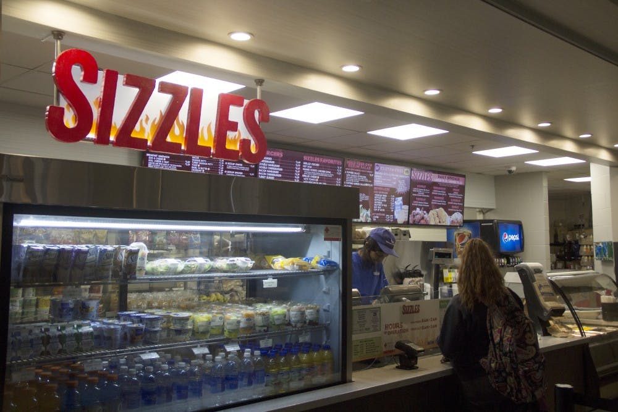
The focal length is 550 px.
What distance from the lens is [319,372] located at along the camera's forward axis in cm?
291

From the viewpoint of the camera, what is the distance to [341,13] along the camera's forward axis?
306 centimetres

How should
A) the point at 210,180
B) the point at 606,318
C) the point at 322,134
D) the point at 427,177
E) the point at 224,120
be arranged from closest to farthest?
the point at 210,180
the point at 224,120
the point at 606,318
the point at 322,134
the point at 427,177

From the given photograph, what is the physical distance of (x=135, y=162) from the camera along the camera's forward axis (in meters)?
5.61

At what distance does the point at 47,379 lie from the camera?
7.27ft

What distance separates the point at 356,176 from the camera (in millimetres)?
7289

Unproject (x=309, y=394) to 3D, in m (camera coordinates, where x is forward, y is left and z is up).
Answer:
(2.71, 0.00, -0.93)

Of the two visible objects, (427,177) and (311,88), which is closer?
(311,88)

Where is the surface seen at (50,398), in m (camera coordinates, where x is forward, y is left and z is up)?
(2.19, 1.03, -0.76)

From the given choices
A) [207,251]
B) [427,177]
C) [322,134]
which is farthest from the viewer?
[427,177]

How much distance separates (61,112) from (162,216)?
1095 mm

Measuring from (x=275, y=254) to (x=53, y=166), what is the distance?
142 centimetres

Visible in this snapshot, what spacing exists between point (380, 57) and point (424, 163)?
470cm

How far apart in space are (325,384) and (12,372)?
57.7 inches

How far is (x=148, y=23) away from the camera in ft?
11.0

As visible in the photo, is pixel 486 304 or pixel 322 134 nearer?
pixel 486 304

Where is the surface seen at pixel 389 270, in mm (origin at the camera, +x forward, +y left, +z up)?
(7242, -1051, -852)

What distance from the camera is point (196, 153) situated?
11.6ft

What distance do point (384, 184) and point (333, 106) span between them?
276cm

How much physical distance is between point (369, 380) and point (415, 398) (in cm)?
34

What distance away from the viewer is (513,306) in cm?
303

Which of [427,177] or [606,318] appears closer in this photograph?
[606,318]

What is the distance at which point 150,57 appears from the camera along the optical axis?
3475 millimetres
